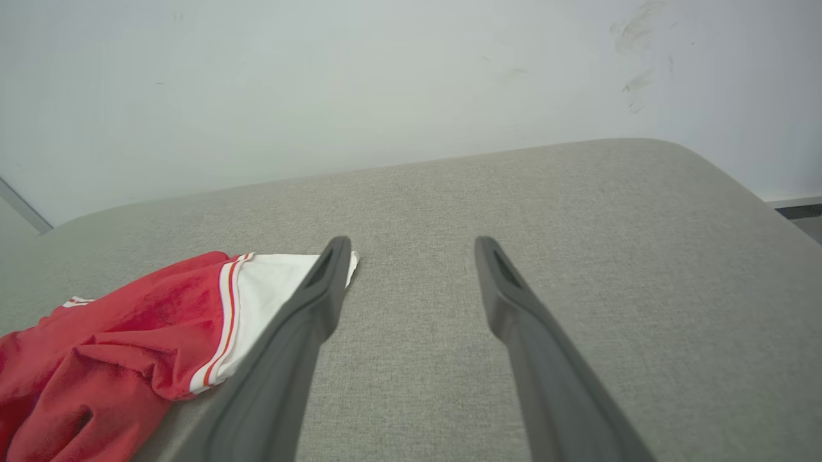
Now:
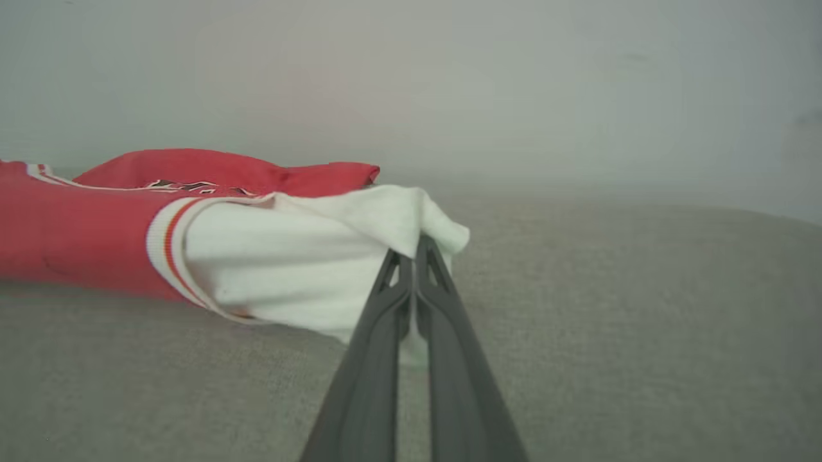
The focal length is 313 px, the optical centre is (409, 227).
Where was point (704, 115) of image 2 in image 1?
[590, 82]
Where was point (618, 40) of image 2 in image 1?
[522, 48]
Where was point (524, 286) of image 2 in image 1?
[487, 174]
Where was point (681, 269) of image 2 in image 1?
[573, 155]
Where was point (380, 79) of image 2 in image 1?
[387, 98]
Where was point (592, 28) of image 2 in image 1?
[506, 45]
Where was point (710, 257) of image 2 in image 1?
[592, 149]
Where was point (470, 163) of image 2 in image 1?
[453, 143]
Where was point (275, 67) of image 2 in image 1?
[320, 102]
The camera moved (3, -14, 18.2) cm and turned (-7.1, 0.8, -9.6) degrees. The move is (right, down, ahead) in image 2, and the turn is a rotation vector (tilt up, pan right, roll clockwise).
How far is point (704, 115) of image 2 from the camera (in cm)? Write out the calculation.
Same point in image 1: (590, 82)
Lens distortion: too large to triangulate
Depth by eye ≈ 32.3 cm
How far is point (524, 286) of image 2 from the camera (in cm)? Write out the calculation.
Same point in image 1: (487, 174)
Lens distortion: small
Without the rotation = (487, 174) rotated by (7.1, -0.8, 9.6) degrees = (496, 147)
Shift in y = 147 - 286 = -139 px
Pixels from centre = 147 - 227 = -80 px
Depth = (focal length · move down - pixels from centre · move ahead) / shift = (313 · (-14) - (-80) · 18.2) / (-139) = (-4382 - (-1456)) / (-139) = -2926 / (-139) = 21.1 cm
